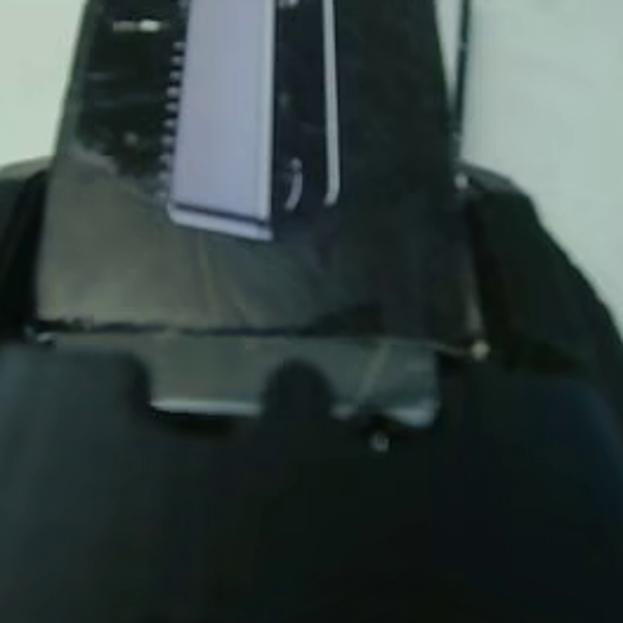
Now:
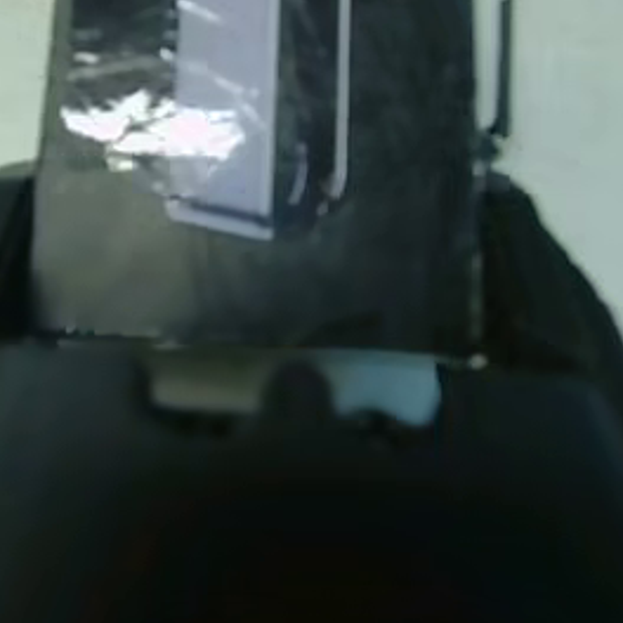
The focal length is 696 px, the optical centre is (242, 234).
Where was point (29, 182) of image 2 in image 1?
on the gripper
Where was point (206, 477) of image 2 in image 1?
on the gripper
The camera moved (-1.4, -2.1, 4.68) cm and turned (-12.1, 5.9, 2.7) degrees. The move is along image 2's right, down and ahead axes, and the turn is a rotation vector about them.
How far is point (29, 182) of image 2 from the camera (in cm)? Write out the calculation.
In image 1: it moves with the camera, so can't triangulate
Estimated depth ≈ 9.7 cm
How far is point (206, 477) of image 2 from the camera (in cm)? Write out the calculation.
In image 1: it moves with the camera, so can't triangulate
Estimated depth ≈ 5.0 cm
